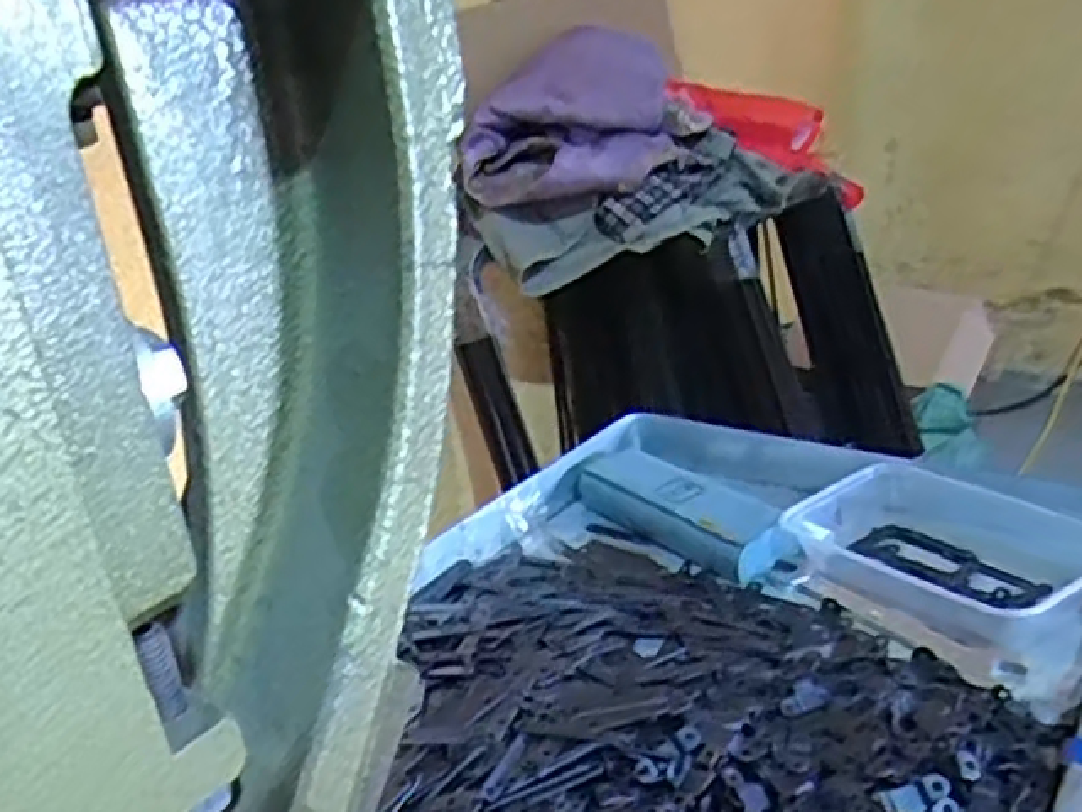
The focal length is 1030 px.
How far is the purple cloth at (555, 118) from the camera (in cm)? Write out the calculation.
Endpoints: (459, 150), (679, 150)
Actual size ≈ 31.2 cm
Size in the image = 679 − 459 = 220 px
Distance = focal length × actual size / size in the image = 1030 × 31.2 / 220 = 146.1 cm
